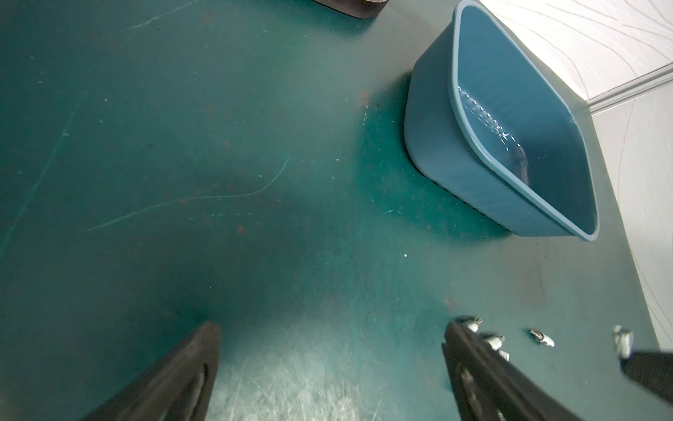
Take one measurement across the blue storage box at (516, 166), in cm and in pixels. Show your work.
Actual size: about 21.1 cm
Edges: (425, 51), (570, 234)
Size in pixels = sqrt((570 - 425)^2 + (234 - 51)^2) = 233 px
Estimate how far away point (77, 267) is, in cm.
10.1
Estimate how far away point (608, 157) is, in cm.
56.3
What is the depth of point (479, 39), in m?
0.234
